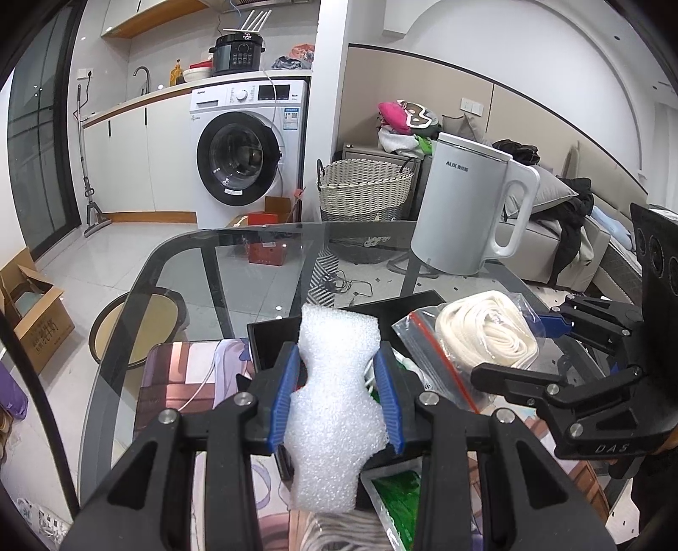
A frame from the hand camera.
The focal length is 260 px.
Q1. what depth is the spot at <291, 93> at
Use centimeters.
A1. 93.7

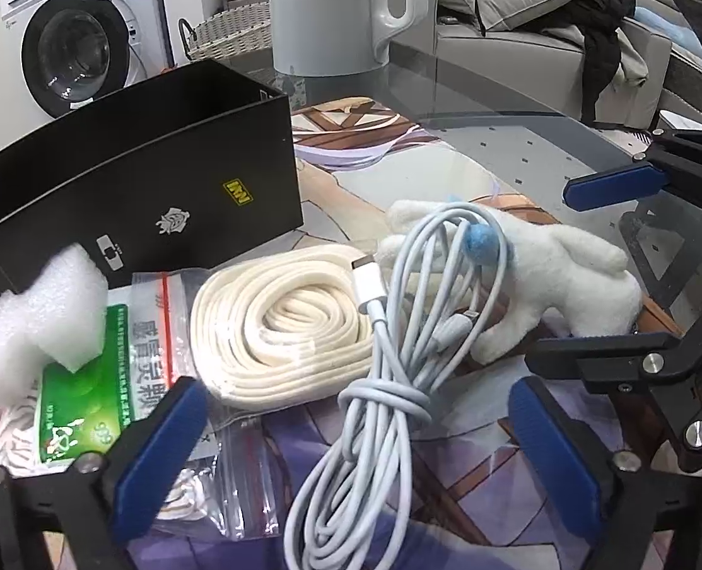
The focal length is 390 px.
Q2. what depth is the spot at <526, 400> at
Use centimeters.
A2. 9.6

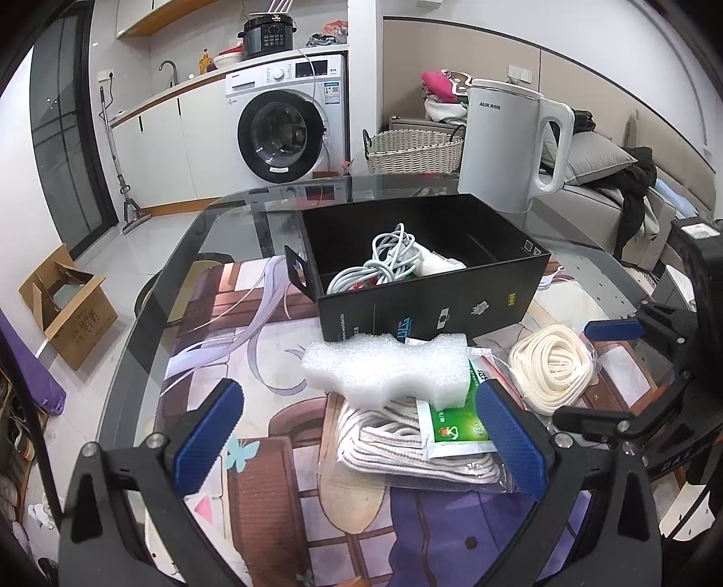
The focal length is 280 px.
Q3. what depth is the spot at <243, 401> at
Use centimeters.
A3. 10.3

